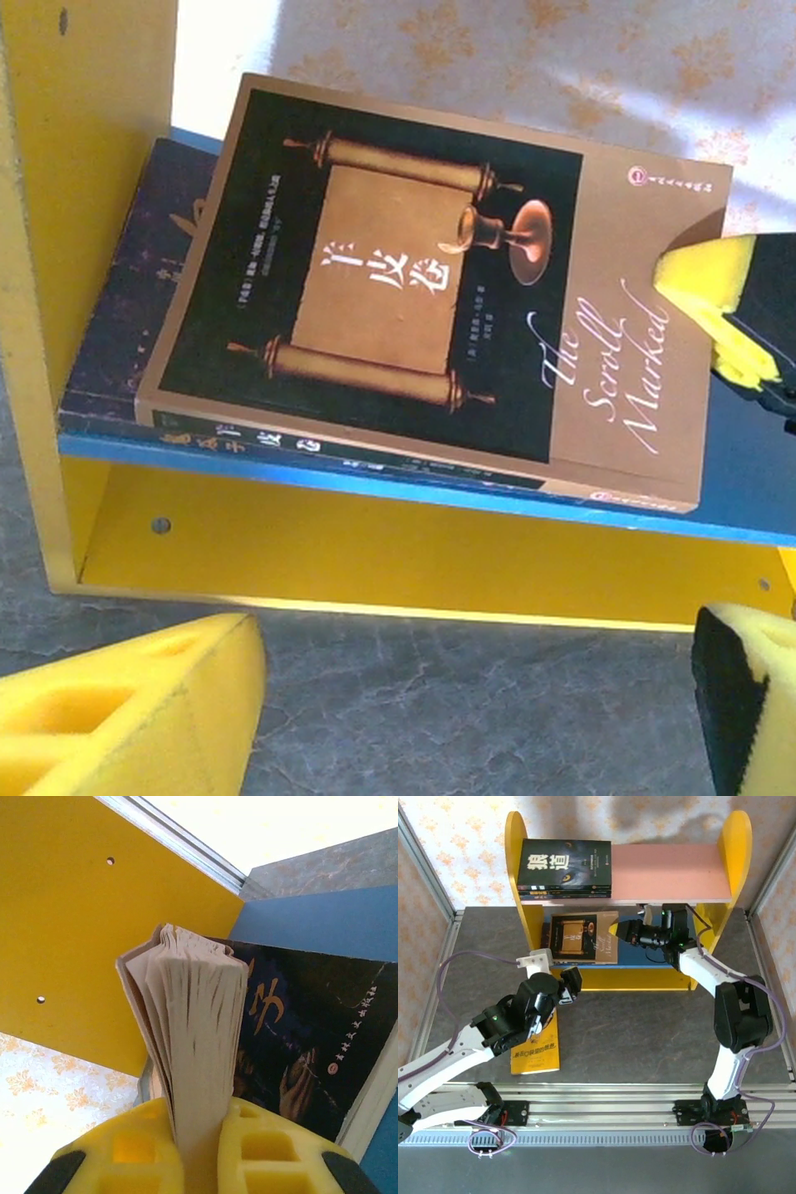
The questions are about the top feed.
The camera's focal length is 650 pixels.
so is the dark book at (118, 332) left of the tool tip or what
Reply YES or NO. YES
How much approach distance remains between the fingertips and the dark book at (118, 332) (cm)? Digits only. 15
